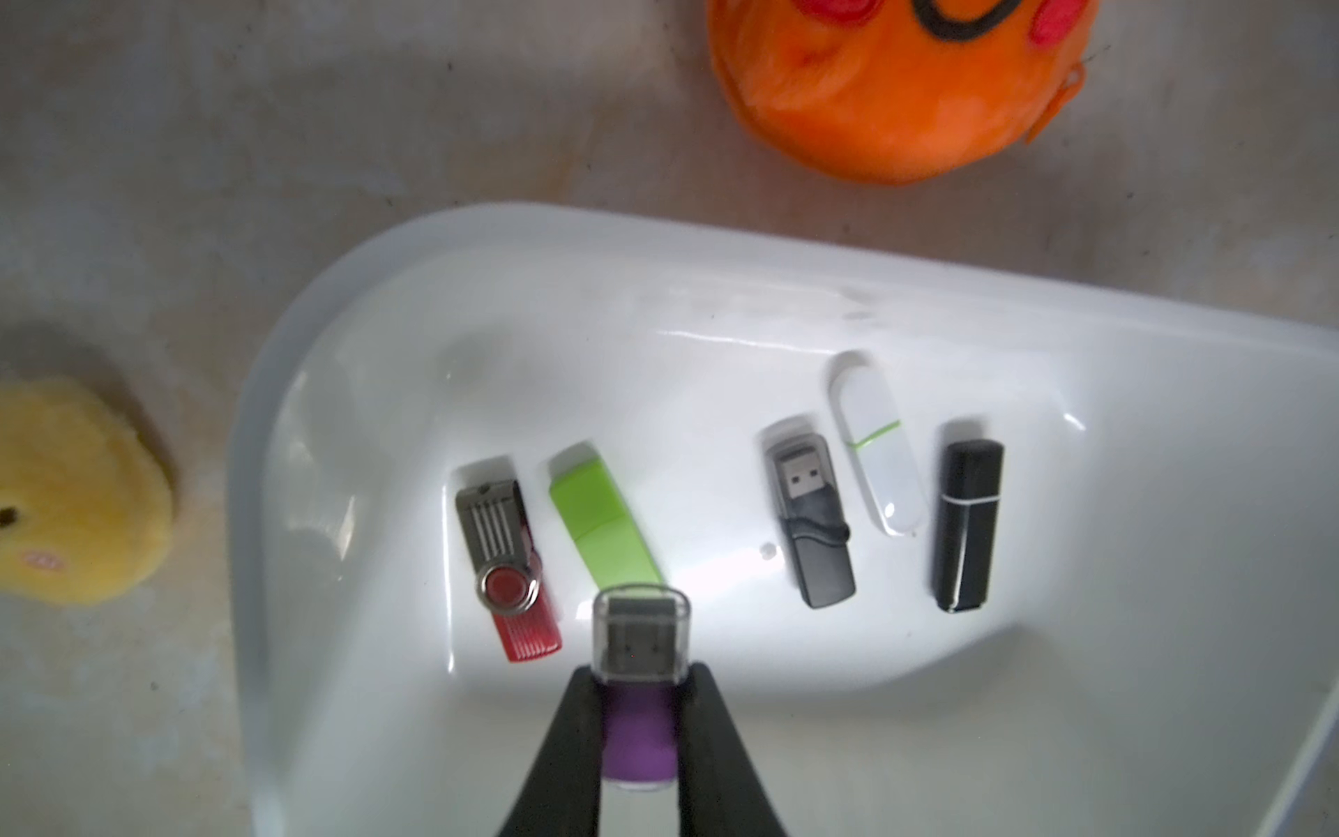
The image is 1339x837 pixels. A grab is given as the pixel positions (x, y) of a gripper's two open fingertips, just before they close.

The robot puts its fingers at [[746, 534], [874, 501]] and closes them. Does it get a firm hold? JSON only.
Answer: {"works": true}

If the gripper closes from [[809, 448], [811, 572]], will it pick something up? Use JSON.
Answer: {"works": false, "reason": "too_narrow"}

